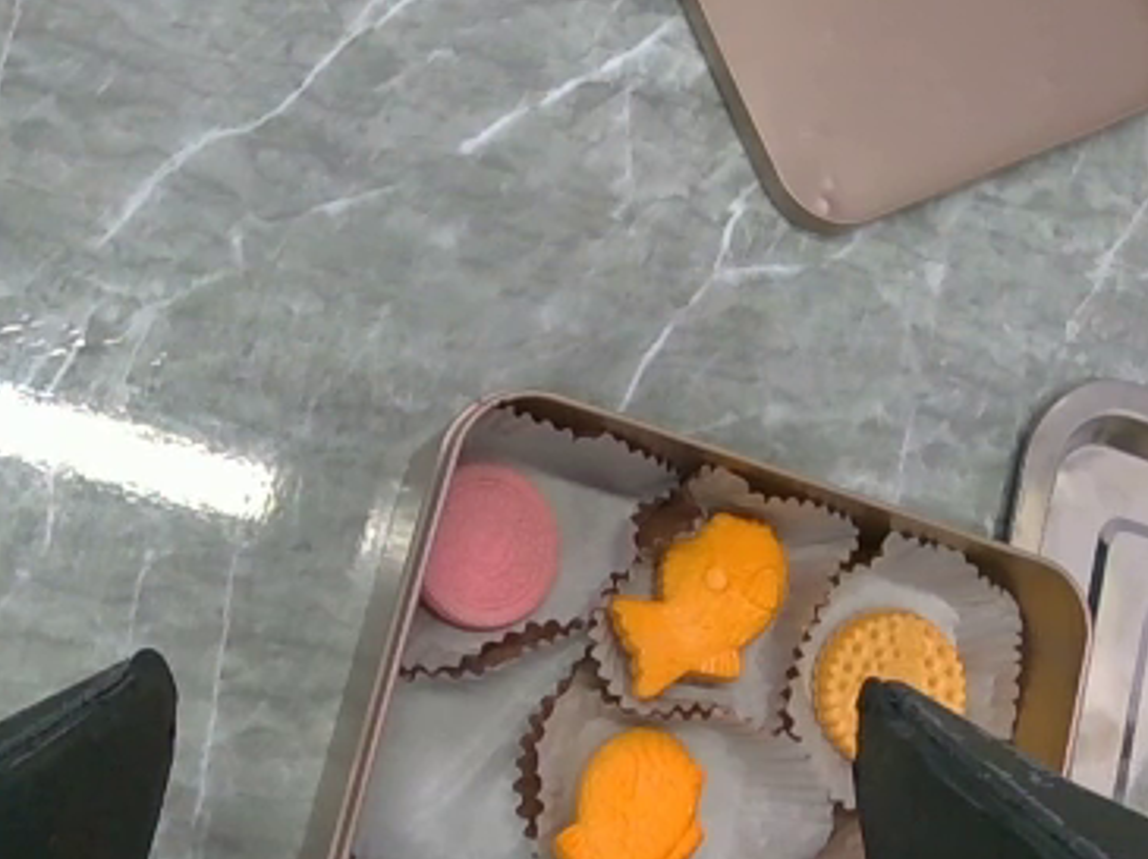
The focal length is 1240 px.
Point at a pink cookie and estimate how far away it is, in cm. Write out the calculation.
Pixel: (489, 574)
Opposite edges: (474, 628), (518, 474)
Span in the image = sqrt((518 - 474)^2 + (628 - 474)^2) = 160 px
Real span: about 4.4 cm
Distance from the camera = focal length * real span / span in the image = 1240 * 4.4 / 160 = 34.1 cm
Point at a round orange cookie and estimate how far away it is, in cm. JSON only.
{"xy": [882, 646], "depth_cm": 36.2}
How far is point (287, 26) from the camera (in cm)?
33.9
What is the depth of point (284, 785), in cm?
32.4
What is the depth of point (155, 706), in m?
0.146
